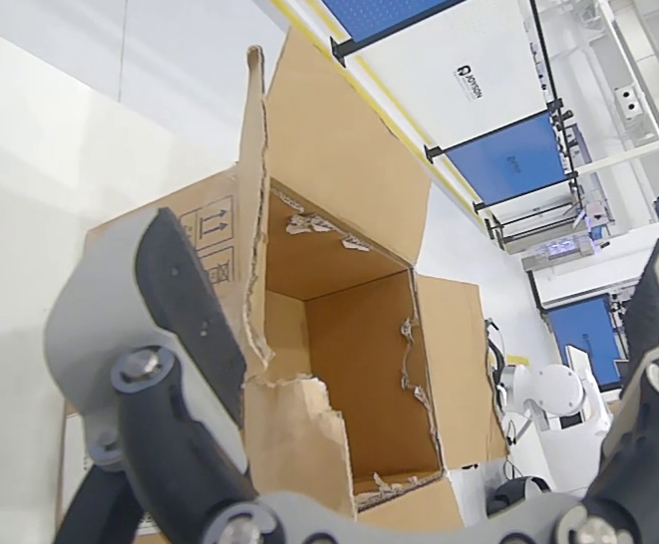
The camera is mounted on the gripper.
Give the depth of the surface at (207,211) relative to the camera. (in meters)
0.35m
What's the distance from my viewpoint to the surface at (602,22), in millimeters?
6986mm
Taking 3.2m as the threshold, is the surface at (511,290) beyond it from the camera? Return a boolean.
true
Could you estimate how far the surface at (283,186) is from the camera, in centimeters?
38cm
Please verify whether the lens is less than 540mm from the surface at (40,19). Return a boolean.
false
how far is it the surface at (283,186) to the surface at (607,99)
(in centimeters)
840cm
